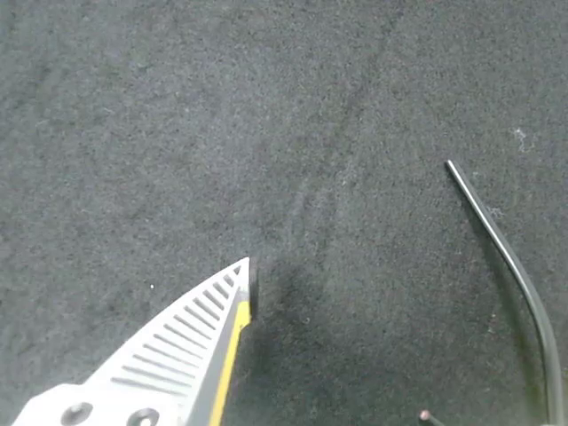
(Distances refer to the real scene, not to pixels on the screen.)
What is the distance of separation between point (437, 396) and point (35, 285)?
146mm

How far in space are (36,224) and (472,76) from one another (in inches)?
7.61

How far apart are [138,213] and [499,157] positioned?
151mm

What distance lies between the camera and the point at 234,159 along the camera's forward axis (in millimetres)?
163

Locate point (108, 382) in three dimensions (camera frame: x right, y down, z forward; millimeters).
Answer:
(-33, 35, 81)

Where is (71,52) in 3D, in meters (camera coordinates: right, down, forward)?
(-0.085, -0.065, 0.170)

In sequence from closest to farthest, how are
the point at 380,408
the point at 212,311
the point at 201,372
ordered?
the point at 201,372 → the point at 212,311 → the point at 380,408

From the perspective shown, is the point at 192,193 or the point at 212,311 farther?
the point at 192,193

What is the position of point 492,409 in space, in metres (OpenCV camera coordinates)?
(0.077, 0.071, 0.143)

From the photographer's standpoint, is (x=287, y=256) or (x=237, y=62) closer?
(x=287, y=256)

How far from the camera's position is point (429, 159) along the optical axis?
17.1 centimetres

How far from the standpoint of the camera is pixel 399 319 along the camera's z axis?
5.89 inches

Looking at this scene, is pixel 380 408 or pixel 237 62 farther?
pixel 237 62

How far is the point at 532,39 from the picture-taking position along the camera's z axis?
19.7 centimetres

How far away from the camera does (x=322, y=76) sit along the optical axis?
0.178m

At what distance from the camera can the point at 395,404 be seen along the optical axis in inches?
5.53

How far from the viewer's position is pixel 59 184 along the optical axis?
153 millimetres

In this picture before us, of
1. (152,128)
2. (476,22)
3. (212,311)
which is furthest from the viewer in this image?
(476,22)

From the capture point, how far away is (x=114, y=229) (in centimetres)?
14.9

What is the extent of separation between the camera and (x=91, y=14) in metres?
0.177

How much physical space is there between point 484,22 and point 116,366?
0.214 meters

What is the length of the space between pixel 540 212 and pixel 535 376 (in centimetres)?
6.5

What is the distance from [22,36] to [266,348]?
162 mm
